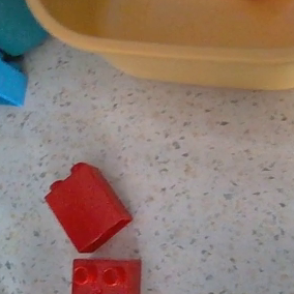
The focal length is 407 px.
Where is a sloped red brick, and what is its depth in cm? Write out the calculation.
Location: (88, 206)
Edge pixels: (66, 178), (109, 240)
Span in the image = sqrt((109 - 66)^2 + (240 - 178)^2) = 75 px
Actual span ≈ 4.1 cm
Distance = focal length * actual span / span in the image = 407 * 4.1 / 75 = 22.2 cm
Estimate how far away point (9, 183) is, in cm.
24.9
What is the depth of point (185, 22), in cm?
22.5
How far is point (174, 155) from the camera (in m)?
0.222
